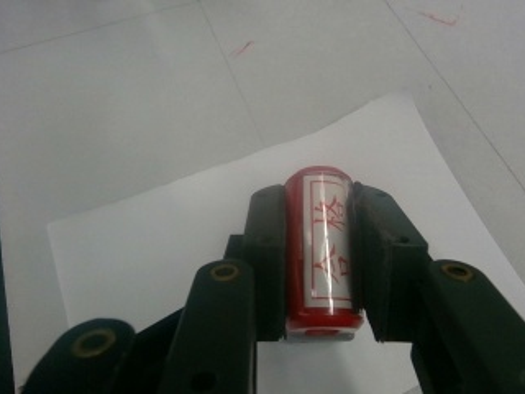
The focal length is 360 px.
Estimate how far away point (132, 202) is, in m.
0.138
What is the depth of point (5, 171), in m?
0.143
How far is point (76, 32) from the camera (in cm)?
17.4
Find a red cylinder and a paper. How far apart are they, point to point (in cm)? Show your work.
Red cylinder: at (324, 319), depth ≈ 8.6 cm
Paper: at (133, 247), depth ≈ 13.1 cm
Difference across the image ≈ 6.6 cm
Depth difference = 13.1 - 8.6 = 4.5 cm
Straight-line distance = sqrt(difference across the image^2 + depth difference^2) = sqrt(6.6^2 + 4.5^2) = 8.0 cm
